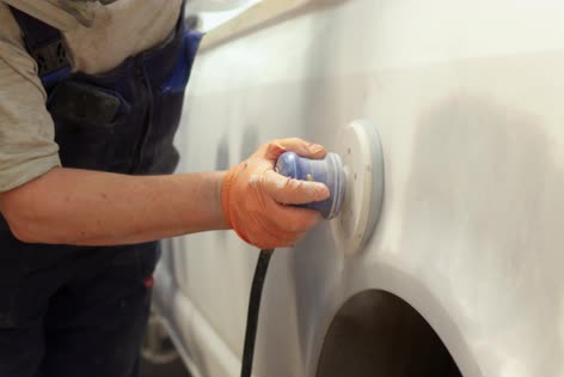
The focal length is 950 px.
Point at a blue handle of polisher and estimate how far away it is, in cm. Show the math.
Position in the image: (317, 175)
Edge pixels: (286, 152), (339, 200)
Size in the image = √((339 - 286)² + (200 - 152)²) = 72 px
Physical size ≈ 8.0 cm
Distance = focal length · physical size / size in the image = 950 · 8.0 / 72 = 105.6 cm
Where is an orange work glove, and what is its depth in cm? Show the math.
Position in the image: (271, 196)
Edge pixels: (246, 242), (302, 140)
Size in the image = √((302 - 246)² + (242 - 140)²) = 116 px
Physical size ≈ 13.1 cm
Distance = focal length · physical size / size in the image = 950 · 13.1 / 116 = 107.3 cm
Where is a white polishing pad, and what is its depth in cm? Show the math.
Position in the image: (360, 184)
Edge pixels: (354, 254), (363, 120)
Size in the image = √((363 - 354)² + (254 - 120)²) = 134 px
Physical size ≈ 14.4 cm
Distance = focal length · physical size / size in the image = 950 · 14.4 / 134 = 102.1 cm
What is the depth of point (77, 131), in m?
1.254
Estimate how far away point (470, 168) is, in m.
0.876
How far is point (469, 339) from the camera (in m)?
0.870
